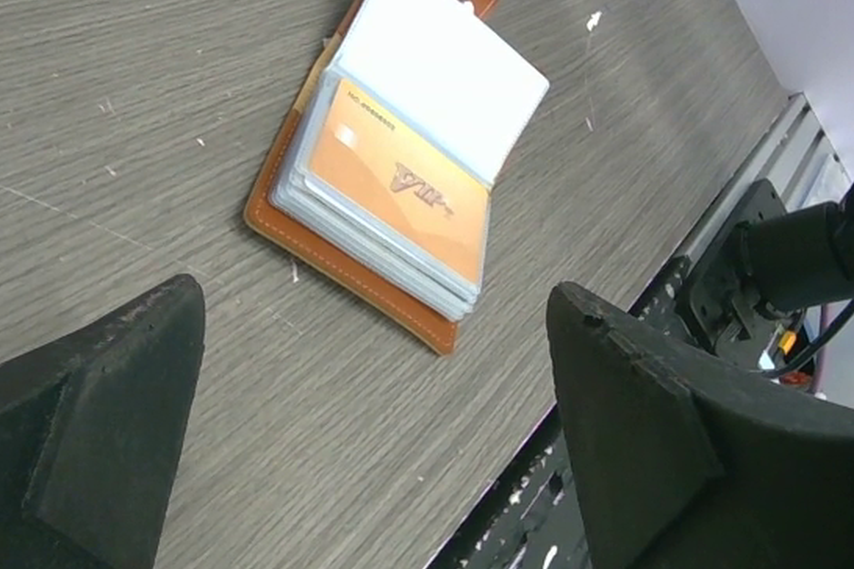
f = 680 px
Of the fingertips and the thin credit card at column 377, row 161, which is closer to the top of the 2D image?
The thin credit card at column 377, row 161 is closer to the top edge than the fingertips.
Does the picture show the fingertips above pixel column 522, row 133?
No.
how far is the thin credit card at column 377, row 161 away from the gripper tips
Around 12.0 cm to the thin credit card at column 377, row 161.
